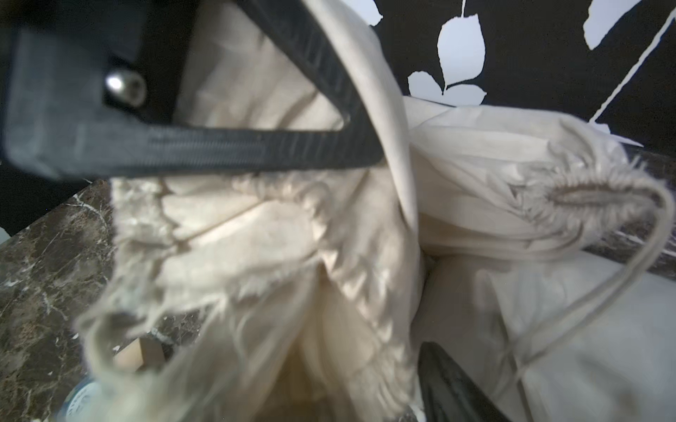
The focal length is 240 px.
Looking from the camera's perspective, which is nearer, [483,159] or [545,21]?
[483,159]

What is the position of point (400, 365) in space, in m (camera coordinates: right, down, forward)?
(0.019, 0.040, 0.068)

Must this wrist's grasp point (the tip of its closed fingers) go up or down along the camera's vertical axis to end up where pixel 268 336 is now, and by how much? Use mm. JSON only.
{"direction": "up", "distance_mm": 27}

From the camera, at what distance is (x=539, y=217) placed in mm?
111

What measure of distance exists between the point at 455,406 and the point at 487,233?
0.10m

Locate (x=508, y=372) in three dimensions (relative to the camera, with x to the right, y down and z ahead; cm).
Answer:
(9.0, 7.5, 12.2)

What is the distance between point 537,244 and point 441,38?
38.0 cm

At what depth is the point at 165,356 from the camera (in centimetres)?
25.2

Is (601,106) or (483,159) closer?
(483,159)

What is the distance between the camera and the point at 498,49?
34.2cm

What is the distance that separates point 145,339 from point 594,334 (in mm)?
353

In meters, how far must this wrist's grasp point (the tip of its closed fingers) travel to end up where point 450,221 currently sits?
0.10

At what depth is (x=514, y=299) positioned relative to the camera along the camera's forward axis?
0.424ft

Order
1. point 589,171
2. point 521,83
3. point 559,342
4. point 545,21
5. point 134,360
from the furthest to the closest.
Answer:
point 521,83, point 545,21, point 134,360, point 559,342, point 589,171

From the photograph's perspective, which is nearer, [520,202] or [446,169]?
[520,202]

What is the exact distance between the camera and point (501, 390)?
12.2cm

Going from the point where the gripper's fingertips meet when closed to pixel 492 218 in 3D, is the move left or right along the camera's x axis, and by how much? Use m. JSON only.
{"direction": "right", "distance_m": 0.086}

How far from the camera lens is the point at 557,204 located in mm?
106

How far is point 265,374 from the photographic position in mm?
47

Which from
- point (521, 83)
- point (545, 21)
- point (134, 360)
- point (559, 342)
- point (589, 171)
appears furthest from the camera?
point (521, 83)

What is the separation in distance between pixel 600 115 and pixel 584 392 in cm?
37.6

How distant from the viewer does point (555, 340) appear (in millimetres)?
120

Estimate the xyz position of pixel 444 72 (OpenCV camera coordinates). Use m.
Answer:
(0.190, -0.233, 0.407)

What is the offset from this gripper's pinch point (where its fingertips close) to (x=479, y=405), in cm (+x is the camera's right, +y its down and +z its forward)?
(3.4, -0.8, -3.8)

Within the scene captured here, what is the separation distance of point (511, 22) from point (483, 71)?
0.06m

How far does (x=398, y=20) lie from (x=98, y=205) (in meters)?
0.62

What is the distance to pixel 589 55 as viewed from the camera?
0.951ft
